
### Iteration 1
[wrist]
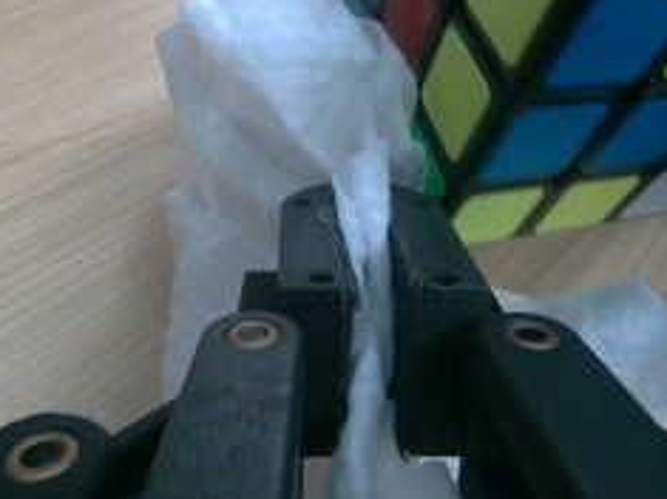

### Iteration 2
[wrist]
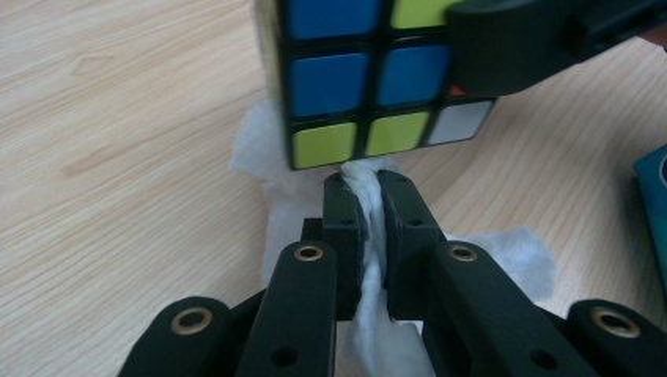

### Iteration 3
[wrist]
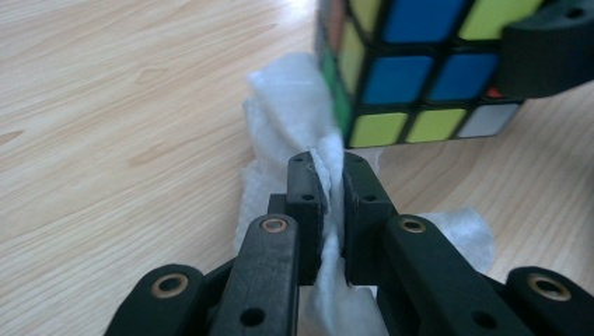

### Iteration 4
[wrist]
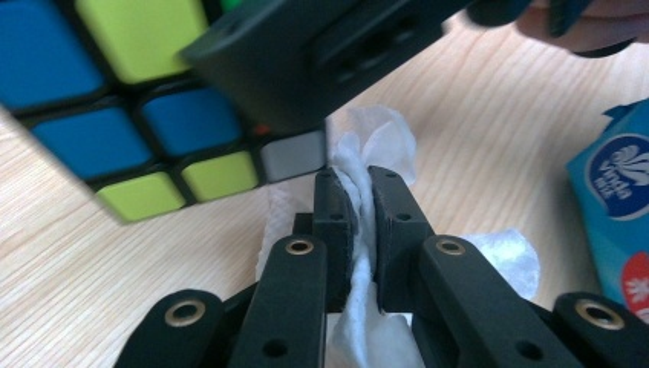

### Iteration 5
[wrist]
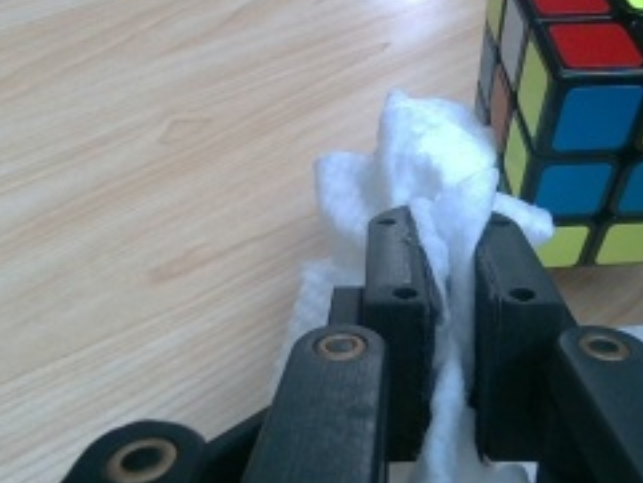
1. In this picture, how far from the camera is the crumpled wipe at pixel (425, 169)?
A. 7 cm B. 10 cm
B.
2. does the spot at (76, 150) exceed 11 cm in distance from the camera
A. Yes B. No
A.
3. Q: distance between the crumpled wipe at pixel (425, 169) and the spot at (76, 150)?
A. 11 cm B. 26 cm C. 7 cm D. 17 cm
D.
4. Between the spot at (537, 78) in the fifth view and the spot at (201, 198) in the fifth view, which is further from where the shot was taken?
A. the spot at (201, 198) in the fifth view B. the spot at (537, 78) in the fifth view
A.
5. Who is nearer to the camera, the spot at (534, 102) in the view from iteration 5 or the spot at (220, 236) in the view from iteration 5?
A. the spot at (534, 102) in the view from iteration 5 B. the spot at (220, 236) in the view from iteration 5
A.
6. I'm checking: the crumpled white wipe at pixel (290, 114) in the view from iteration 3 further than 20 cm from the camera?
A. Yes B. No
B.
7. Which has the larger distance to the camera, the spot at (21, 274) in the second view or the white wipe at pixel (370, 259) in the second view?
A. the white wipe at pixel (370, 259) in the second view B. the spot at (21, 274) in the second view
B.
